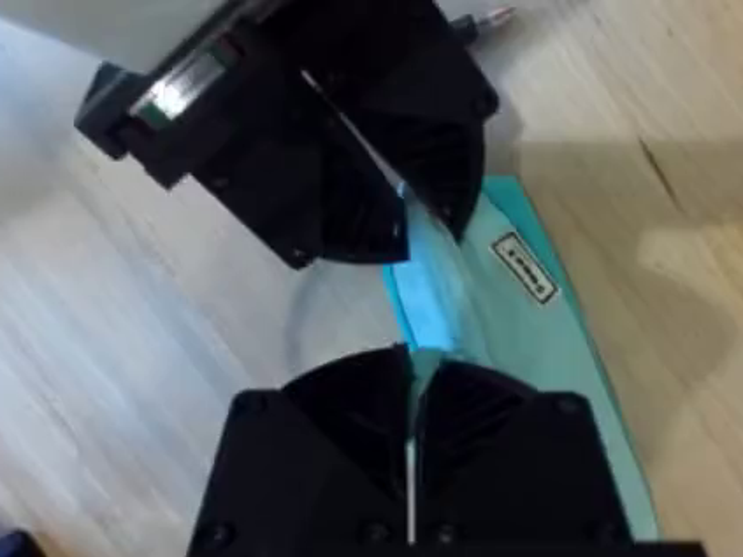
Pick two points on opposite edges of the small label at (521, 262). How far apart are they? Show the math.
Actual size ≈ 3.3 cm
Edges: (500, 237), (551, 297)
Size in the image = sqrt((551 - 500)^2 + (297 - 237)^2) = 79 px
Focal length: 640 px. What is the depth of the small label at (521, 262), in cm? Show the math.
Depth = focal length * actual size / size in the image = 640 * 3.3 / 79 = 26.7 cm
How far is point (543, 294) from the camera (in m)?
0.27
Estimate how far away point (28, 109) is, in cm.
32.9
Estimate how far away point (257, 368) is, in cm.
34.2
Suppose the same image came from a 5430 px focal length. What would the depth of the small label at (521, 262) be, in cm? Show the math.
Depth = focal length * actual size / size in the image = 5430 * 3.3 / 79 = 226.8 cm
